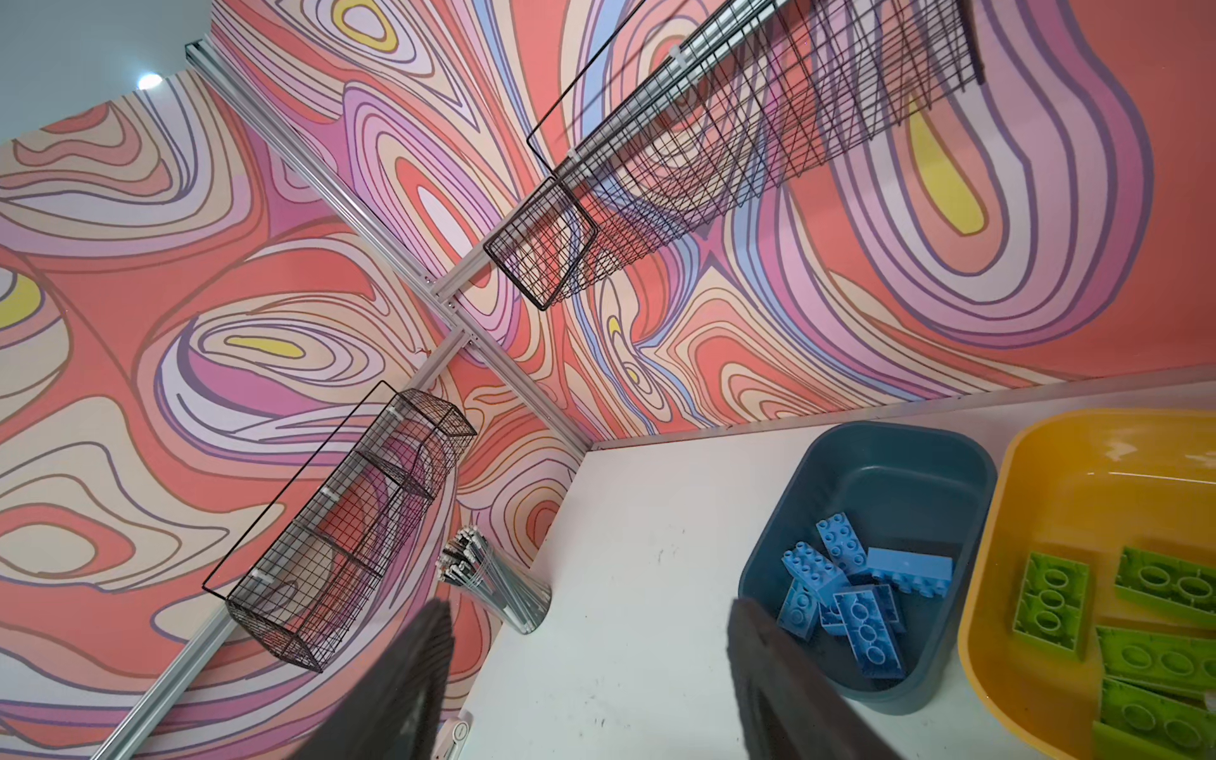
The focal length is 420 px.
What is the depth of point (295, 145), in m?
0.743
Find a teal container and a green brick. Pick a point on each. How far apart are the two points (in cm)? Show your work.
Teal container: pixel (909, 481), depth ≈ 45.4 cm
Green brick: pixel (1049, 621), depth ≈ 31.1 cm
Gap across the image ≈ 6.4 cm
Depth gap = 45.4 - 31.1 = 14.3 cm
Distance = sqrt(gap across the image^2 + depth gap^2) = sqrt(6.4^2 + 14.3^2) = 15.7 cm
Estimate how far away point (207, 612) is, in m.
0.586
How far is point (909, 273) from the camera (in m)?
0.446
